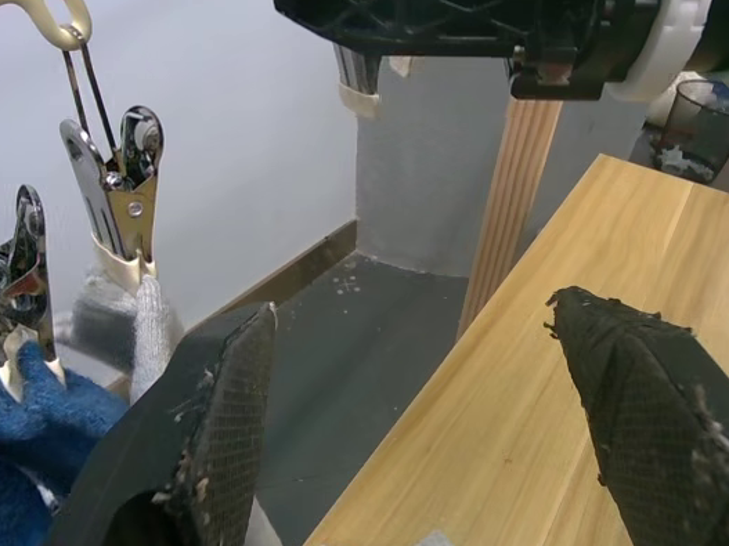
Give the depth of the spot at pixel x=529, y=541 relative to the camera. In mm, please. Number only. 279
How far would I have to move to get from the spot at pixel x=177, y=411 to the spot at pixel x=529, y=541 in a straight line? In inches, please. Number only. 11
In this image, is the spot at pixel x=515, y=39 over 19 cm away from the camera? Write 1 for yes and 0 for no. 0
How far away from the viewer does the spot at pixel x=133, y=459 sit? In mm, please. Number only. 61
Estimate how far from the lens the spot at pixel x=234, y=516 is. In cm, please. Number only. 7
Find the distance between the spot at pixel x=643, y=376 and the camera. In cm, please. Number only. 7
